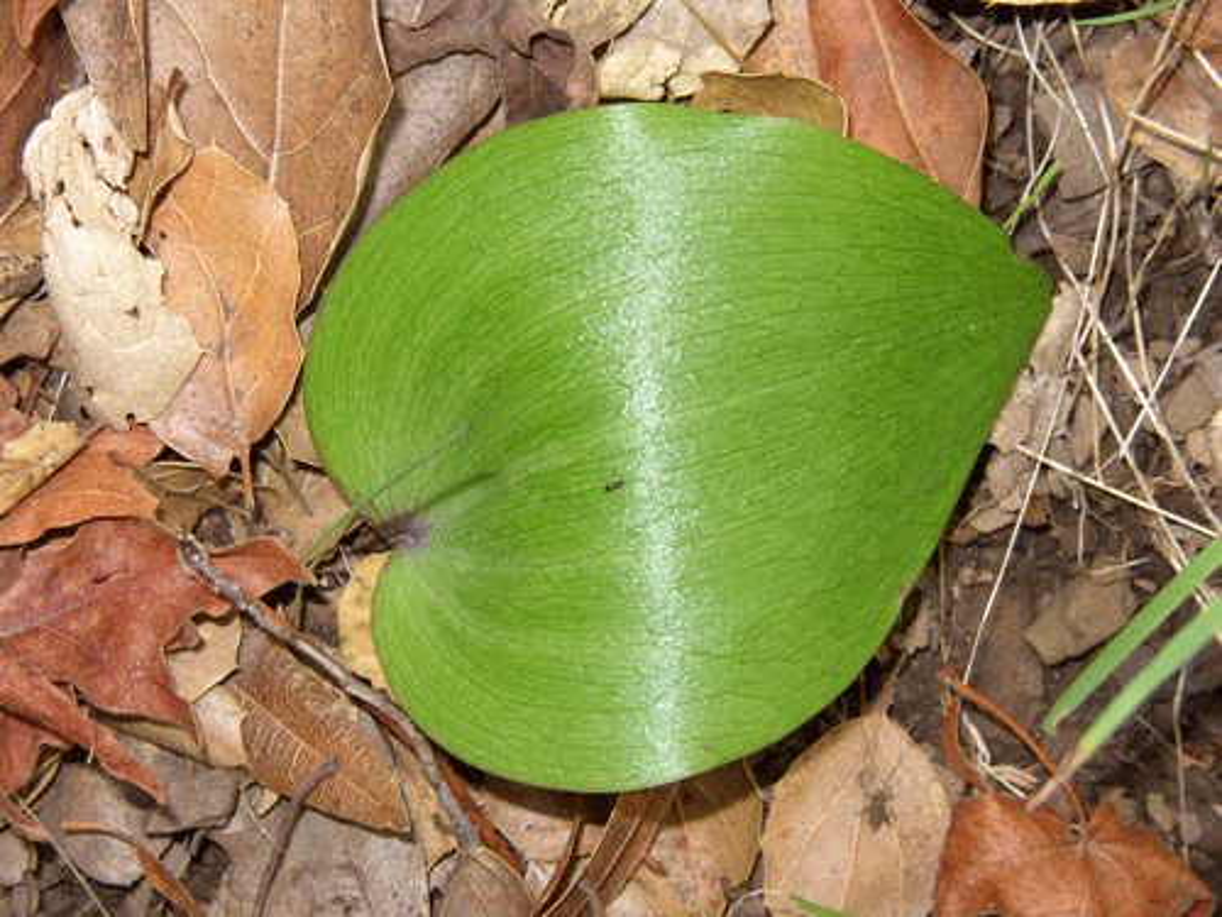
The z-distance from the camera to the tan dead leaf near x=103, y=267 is 0.213 m.
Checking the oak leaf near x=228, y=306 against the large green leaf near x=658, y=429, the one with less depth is the large green leaf.
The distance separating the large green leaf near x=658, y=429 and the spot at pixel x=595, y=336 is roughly 0.015 m.
